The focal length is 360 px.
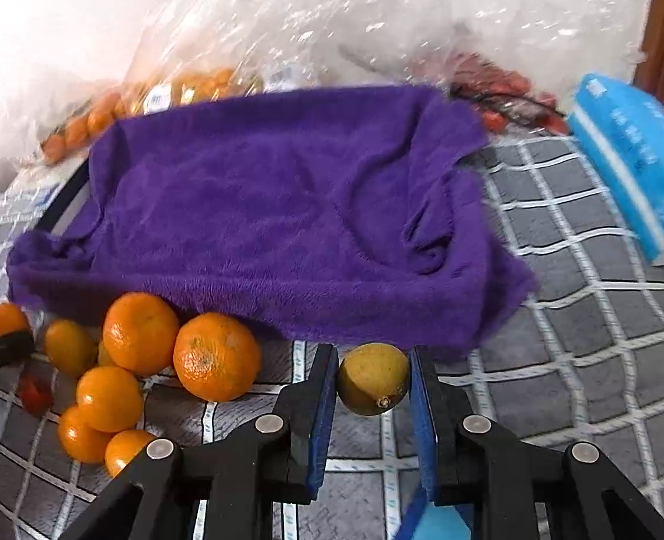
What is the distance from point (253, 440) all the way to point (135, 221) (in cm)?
23.6

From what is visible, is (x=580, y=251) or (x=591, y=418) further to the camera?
(x=580, y=251)

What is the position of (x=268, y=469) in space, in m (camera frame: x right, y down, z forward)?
(-0.014, 0.042, 0.068)

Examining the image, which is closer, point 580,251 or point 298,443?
point 298,443

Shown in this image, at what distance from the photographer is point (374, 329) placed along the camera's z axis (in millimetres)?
157

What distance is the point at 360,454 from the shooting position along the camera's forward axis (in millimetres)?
136

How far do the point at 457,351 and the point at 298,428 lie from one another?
0.100 m

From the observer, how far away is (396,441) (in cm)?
13.7

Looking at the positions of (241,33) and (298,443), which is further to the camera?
(241,33)

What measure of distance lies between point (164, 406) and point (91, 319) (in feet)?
0.274

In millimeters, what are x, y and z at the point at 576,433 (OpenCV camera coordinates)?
(102, 71, 115)

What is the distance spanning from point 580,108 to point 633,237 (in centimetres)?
12.1

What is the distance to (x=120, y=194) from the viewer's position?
0.279 meters

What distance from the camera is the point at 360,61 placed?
29.1 centimetres

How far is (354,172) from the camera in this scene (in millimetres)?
242

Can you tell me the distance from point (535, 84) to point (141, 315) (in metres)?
0.380

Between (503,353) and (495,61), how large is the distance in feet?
1.036

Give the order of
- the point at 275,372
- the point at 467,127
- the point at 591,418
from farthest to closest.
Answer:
the point at 467,127, the point at 275,372, the point at 591,418

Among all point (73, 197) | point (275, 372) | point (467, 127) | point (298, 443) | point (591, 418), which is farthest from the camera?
point (73, 197)

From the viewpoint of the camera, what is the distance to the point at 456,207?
177 millimetres

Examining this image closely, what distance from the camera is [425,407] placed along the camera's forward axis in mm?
82

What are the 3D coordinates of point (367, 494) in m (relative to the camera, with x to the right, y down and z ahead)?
(0.012, 0.091, 0.126)

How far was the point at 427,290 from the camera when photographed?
0.472 ft
